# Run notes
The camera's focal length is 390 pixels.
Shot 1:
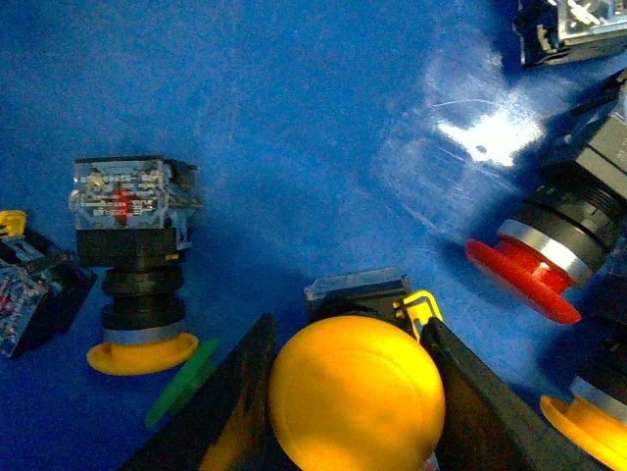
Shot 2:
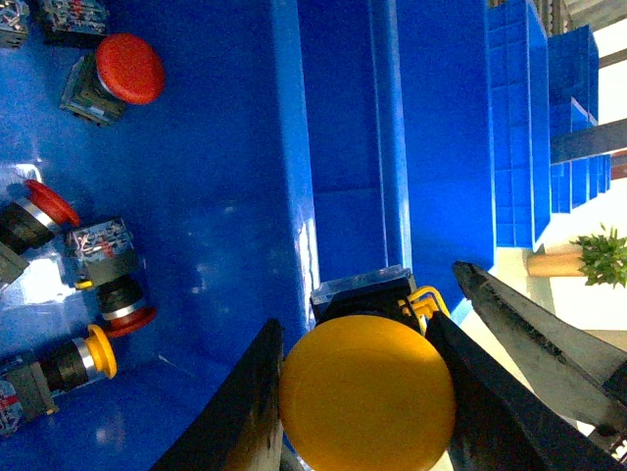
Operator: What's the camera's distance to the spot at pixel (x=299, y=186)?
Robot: 21.1 cm
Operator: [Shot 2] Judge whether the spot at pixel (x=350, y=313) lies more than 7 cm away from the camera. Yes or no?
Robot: yes
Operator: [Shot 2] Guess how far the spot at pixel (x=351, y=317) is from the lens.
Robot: 8.5 cm
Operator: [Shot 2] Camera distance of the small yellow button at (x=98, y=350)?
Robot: 26.9 cm
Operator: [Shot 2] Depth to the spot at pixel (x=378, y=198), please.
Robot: 28.5 cm
